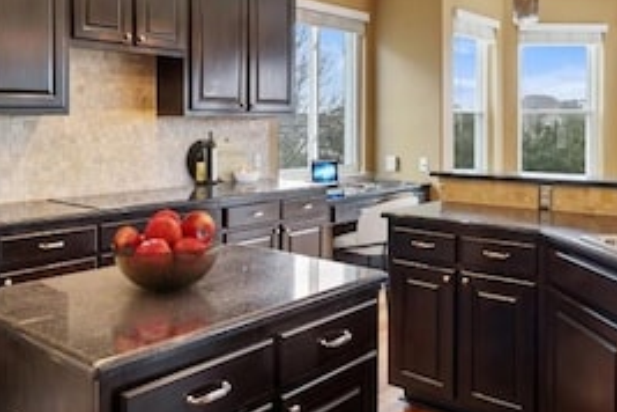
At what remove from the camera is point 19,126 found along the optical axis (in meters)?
3.51

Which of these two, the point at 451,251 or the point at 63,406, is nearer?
the point at 63,406

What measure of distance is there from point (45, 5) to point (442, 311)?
244 cm

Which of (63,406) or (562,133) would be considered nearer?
(63,406)

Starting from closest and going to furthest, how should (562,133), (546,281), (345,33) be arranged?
(546,281) < (345,33) < (562,133)

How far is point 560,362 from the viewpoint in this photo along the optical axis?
271 centimetres

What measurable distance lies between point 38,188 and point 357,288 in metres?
2.42

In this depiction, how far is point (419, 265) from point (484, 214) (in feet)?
1.30

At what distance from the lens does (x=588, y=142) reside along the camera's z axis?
681 centimetres

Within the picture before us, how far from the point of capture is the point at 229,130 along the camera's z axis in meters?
4.77

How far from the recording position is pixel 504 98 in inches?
255

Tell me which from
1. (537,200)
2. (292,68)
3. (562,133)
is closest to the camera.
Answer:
(537,200)

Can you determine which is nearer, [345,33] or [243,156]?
[243,156]

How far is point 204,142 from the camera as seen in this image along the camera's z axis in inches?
175

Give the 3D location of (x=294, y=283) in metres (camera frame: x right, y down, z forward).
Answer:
(-0.04, 0.20, 1.83)

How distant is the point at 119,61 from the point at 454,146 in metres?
3.25

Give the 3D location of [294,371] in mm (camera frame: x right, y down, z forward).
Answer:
(-38, 406, 1708)

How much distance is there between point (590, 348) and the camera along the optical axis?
2486 millimetres

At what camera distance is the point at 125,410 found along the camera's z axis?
1.31 metres

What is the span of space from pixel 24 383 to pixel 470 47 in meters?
5.52

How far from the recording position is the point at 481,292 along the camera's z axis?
294 cm

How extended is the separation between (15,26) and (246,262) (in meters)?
1.94

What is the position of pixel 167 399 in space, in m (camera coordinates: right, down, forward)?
(-0.29, 0.39, 1.39)
